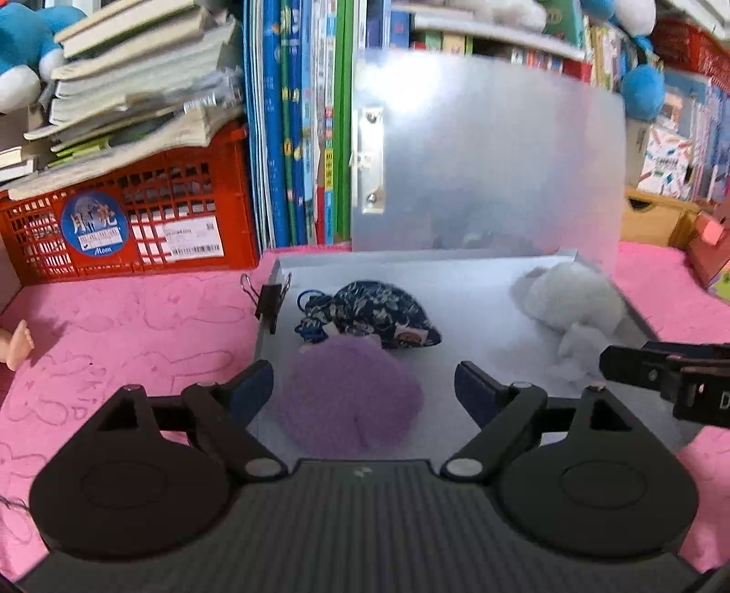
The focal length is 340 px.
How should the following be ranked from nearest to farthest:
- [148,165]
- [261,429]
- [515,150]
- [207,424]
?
[207,424] → [261,429] → [148,165] → [515,150]

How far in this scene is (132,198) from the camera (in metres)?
0.269

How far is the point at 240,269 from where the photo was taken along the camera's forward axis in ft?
1.052

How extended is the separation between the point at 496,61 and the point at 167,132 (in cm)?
29.5

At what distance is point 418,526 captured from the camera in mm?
45

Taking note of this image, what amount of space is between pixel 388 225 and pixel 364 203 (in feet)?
0.096

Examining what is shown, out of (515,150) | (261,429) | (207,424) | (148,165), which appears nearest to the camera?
(207,424)

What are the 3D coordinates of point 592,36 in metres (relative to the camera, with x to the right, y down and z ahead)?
(0.297, -0.327, 0.274)

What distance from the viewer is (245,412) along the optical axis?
10.9 cm

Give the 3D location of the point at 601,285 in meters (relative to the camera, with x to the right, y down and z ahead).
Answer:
(0.208, -0.001, 0.248)

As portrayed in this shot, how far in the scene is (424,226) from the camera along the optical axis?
1.038ft

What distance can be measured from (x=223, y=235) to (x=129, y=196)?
11.0cm

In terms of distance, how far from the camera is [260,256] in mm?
335

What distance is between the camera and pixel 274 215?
1.062 feet

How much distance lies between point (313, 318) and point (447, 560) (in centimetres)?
18.4

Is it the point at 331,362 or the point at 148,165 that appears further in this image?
the point at 148,165

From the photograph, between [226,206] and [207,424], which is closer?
[207,424]

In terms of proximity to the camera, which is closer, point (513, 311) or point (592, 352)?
point (592, 352)

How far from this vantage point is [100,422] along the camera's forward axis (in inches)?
2.57

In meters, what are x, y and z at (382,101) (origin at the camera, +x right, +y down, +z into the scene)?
(0.016, -0.168, 0.276)

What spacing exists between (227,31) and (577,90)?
0.345 meters

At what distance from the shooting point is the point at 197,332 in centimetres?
24.9

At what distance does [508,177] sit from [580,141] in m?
0.102
